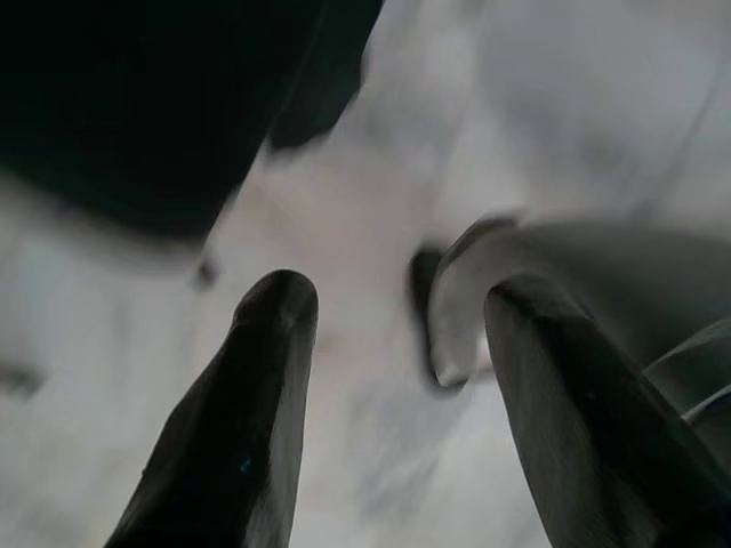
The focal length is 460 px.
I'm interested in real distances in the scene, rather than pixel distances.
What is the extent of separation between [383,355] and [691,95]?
0.508m

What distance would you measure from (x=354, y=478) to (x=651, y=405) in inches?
24.95

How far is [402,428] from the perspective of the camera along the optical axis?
0.621m

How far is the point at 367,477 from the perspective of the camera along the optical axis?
2.071 feet

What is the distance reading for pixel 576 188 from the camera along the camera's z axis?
0.582 metres

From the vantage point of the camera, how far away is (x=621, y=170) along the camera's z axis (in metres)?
0.581

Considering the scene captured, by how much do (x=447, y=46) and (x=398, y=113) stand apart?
100 mm

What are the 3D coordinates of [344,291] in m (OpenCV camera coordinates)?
(-0.034, 0.028, 0.598)

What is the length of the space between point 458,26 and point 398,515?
0.652 metres

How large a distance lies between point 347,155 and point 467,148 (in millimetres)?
151

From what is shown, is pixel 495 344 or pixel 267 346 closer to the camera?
pixel 267 346

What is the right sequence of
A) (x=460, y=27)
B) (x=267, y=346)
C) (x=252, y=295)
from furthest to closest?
(x=460, y=27) > (x=252, y=295) > (x=267, y=346)

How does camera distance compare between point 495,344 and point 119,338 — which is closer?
point 495,344

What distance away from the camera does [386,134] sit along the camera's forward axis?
574 mm

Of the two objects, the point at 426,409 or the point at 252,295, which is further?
the point at 426,409

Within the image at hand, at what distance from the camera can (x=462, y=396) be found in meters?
0.613

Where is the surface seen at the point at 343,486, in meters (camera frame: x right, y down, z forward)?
(-0.038, 0.302, 0.633)

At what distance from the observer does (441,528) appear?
0.642 meters

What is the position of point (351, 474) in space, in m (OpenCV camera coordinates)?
(-0.027, 0.283, 0.630)

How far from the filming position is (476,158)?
0.577m

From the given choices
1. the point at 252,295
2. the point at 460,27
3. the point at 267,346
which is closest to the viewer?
the point at 267,346

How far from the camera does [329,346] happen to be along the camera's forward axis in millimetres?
605

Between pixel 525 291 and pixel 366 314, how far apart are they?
51.8cm
